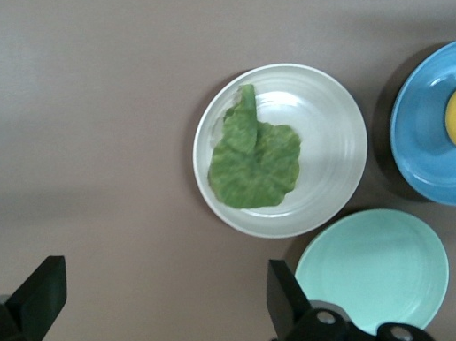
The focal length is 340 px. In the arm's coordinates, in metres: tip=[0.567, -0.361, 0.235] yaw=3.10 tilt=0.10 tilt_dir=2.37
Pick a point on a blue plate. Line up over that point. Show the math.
Blue plate: pixel (432, 164)
Where the gripper would land: (165, 168)
Gap right in the image ≈ 0.323 m
Gap up in the image ≈ -0.006 m
Image right, in the arm's axes = (cos(yaw), sin(yaw)) = (cos(3.10), sin(3.10)) = (-0.999, 0.042)
Image up, in the arm's axes = (-sin(yaw), cos(yaw)) = (-0.042, -0.999)
Move = gap right * image right + gap up * image up = 0.323 * (-0.999, 0.042) + (-0.006) * (-0.042, -0.999) = (-0.322, 0.020) m
Goal = tip + move = (0.567, -0.361) + (-0.322, 0.020) = (0.245, -0.341) m
Distance to move = sqrt((-0.322)^2 + 0.020^2) = 0.323 m
Lined up before the move (within 0.02 m)? 0.323 >= 0.02, so no
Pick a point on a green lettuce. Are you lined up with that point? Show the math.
Green lettuce: pixel (253, 168)
Where the gripper would land: (165, 168)
Gap right in the image ≈ 0.100 m
Gap up in the image ≈ 0.000 m
Image right, in the arm's axes = (cos(yaw), sin(yaw)) = (cos(3.10), sin(3.10)) = (-0.999, 0.042)
Image up, in the arm's axes = (-sin(yaw), cos(yaw)) = (-0.042, -0.999)
Move = gap right * image right + gap up * image up = 0.100 * (-0.999, 0.042) + 0.000 * (-0.042, -0.999) = (-0.100, 0.004) m
Goal = tip + move = (0.567, -0.361) + (-0.100, 0.004) = (0.467, -0.357) m
Distance to move = sqrt((-0.100)^2 + 0.004^2) = 0.100 m
Lined up (within 0.02 m)? 0.100 >= 0.02, so no
